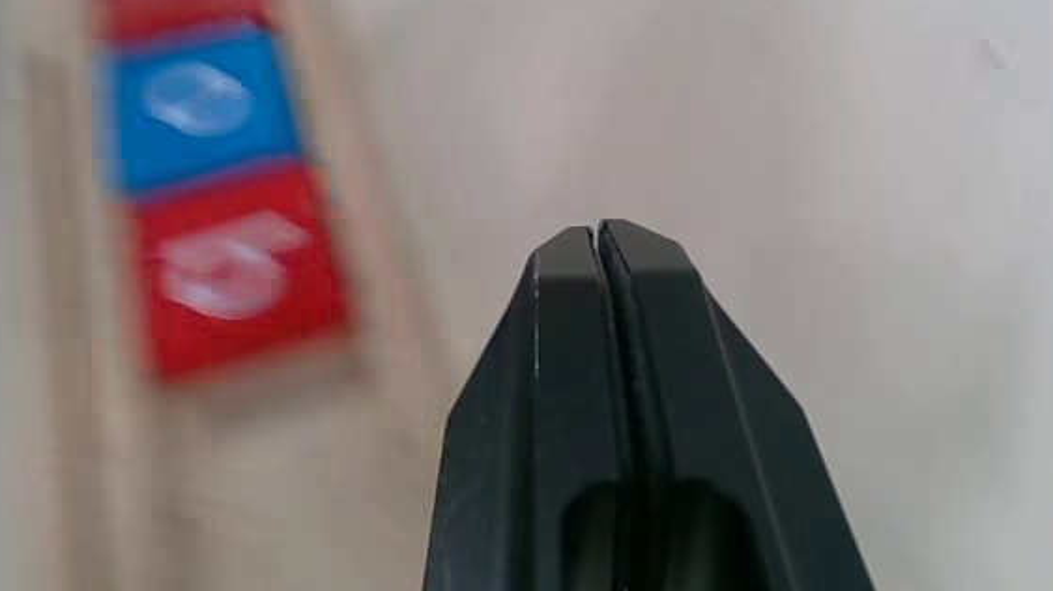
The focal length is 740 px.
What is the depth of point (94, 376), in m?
0.13
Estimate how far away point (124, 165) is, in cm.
13.2
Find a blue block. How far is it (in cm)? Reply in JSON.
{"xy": [199, 109], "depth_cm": 14.0}
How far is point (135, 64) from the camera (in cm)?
14.5
